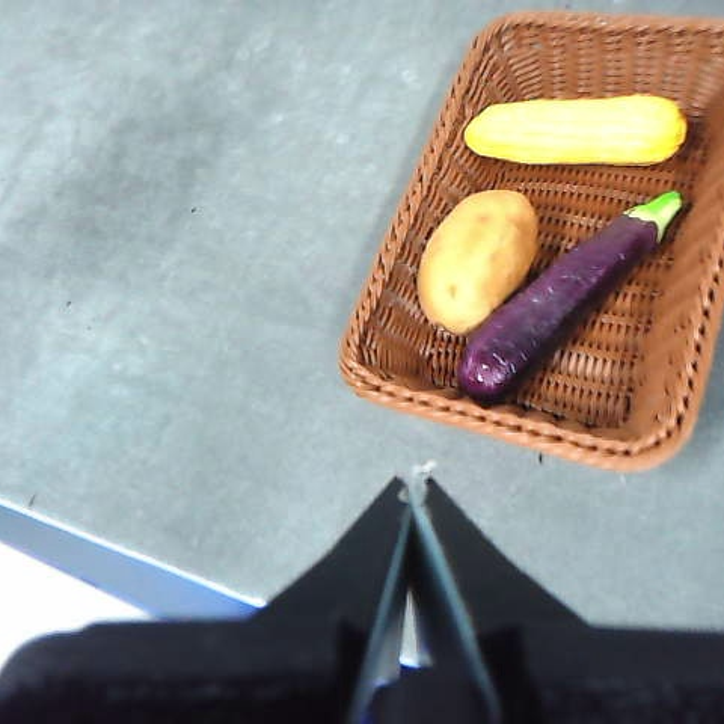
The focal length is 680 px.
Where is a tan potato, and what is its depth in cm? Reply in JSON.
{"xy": [480, 257], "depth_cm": 38.3}
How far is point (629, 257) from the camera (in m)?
0.392
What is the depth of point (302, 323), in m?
0.475
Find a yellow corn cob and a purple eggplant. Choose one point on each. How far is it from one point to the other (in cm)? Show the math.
Yellow corn cob: at (575, 131), depth ≈ 41.8 cm
Purple eggplant: at (560, 296), depth ≈ 38.3 cm
Gap across the image ≈ 10.5 cm
Depth gap = 41.8 - 38.3 = 3.5 cm
Straight-line distance = sqrt(gap across the image^2 + depth gap^2) = sqrt(10.5^2 + 3.5^2) = 11.1 cm
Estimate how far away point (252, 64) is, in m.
0.596
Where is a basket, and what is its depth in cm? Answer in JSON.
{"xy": [711, 272], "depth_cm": 35.1}
